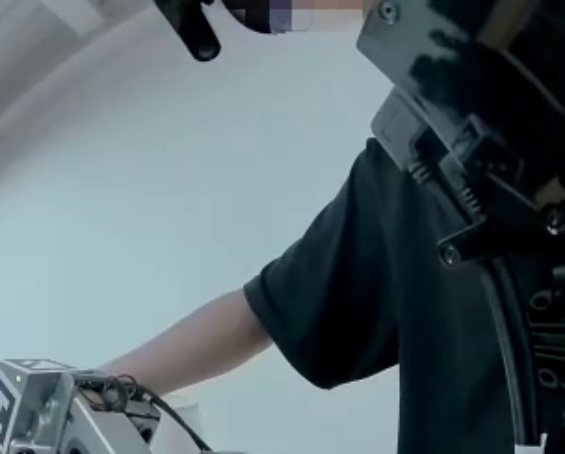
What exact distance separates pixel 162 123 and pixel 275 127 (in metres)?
0.441

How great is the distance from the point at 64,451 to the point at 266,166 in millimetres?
897

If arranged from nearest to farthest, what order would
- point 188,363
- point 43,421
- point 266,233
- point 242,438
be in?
1. point 43,421
2. point 188,363
3. point 242,438
4. point 266,233

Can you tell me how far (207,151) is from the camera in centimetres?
98.1

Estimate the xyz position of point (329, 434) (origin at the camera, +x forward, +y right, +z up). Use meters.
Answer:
(0.634, 0.165, -0.512)

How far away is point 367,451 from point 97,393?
73.9 centimetres

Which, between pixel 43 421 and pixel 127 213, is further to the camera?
pixel 127 213

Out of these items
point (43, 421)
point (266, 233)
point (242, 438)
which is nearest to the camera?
point (43, 421)

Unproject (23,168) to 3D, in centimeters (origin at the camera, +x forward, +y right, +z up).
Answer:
(114.6, -135.0, 43.9)

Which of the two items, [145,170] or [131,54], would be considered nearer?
[145,170]

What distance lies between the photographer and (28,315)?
2.718 feet

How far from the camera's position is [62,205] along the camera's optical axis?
1003 mm

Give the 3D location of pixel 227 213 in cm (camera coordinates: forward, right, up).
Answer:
(89.0, -16.6, 4.7)

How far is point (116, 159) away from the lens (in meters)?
1.035

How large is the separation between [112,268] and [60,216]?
43.0cm

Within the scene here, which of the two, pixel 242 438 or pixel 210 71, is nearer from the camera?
pixel 242 438

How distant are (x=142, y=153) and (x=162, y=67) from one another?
1.503 ft

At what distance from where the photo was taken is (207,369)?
27.6cm

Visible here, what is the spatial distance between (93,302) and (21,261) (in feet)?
1.861

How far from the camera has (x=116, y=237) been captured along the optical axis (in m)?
0.906

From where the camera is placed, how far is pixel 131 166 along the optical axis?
3.308 ft

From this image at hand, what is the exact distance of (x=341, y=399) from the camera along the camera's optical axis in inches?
26.32

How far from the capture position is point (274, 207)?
0.882 m
